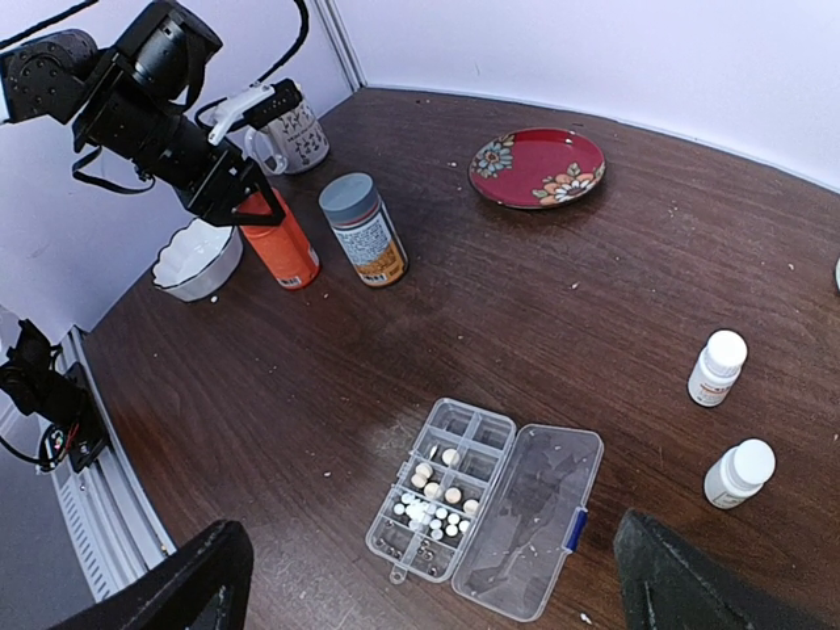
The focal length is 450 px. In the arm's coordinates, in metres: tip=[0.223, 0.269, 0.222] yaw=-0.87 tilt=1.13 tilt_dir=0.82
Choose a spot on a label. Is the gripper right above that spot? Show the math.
Label: pixel (372, 246)
Spot straight below the gripper: (514, 593)
Error right in the picture ~ -0.092 m
Error up in the picture ~ 0.290 m
Picture right, in the arm's axes = (cos(yaw), sin(yaw)) = (cos(-0.87), sin(-0.87)) = (0.645, -0.764)
Picture up, in the arm's axes = (-sin(yaw), cos(yaw)) = (0.764, 0.645)
Move = error right * picture right + error up * picture up = -0.092 * (0.645, -0.764) + 0.290 * (0.764, 0.645) = (0.162, 0.257) m
Target = tip + move = (0.223, 0.269) + (0.162, 0.257) = (0.385, 0.526) m
Length of the move = sqrt(0.162**2 + 0.257**2) = 0.304 m
Lined up (within 0.02 m)? 0.304 >= 0.02, so no
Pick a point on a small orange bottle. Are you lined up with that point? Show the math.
Small orange bottle: pixel (284, 248)
Spot straight below the gripper: (514, 593)
Error right in the picture ~ -0.192 m
Error up in the picture ~ 0.317 m
Picture right, in the arm's axes = (cos(yaw), sin(yaw)) = (cos(-0.87), sin(-0.87)) = (0.645, -0.764)
Picture up, in the arm's axes = (-sin(yaw), cos(yaw)) = (0.764, 0.645)
Move = error right * picture right + error up * picture up = -0.192 * (0.645, -0.764) + 0.317 * (0.764, 0.645) = (0.118, 0.351) m
Target = tip + move = (0.223, 0.269) + (0.118, 0.351) = (0.341, 0.620) m
Length of the move = sqrt(0.118**2 + 0.351**2) = 0.370 m
Lined up (within 0.02 m)? 0.370 >= 0.02, so no
